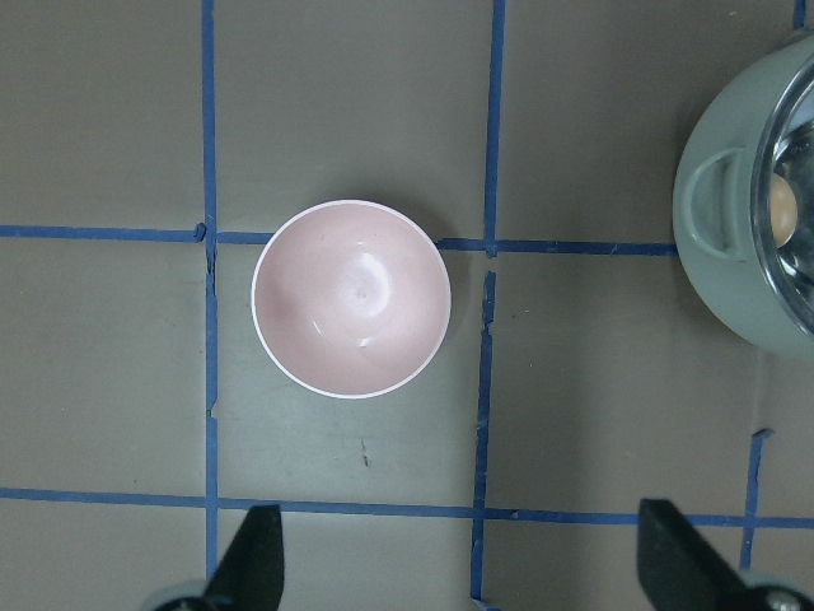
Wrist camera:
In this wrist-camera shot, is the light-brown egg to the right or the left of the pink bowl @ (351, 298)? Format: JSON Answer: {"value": "right"}
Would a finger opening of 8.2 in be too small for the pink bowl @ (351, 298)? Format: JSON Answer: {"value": false}
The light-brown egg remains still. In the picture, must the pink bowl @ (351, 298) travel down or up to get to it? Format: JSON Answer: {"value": "up"}
